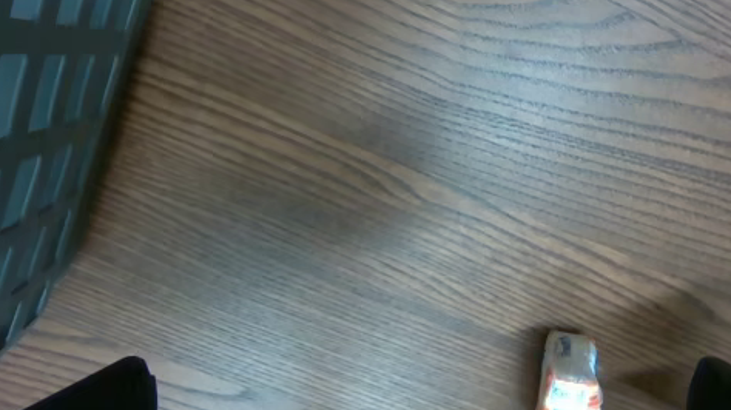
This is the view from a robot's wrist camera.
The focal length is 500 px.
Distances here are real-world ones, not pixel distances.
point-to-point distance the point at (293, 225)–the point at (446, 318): 10.4 cm
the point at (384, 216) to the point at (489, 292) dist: 7.7 cm
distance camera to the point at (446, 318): 29.3 cm
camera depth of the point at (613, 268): 28.2 cm
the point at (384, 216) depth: 27.9 cm
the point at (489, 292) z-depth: 28.8 cm
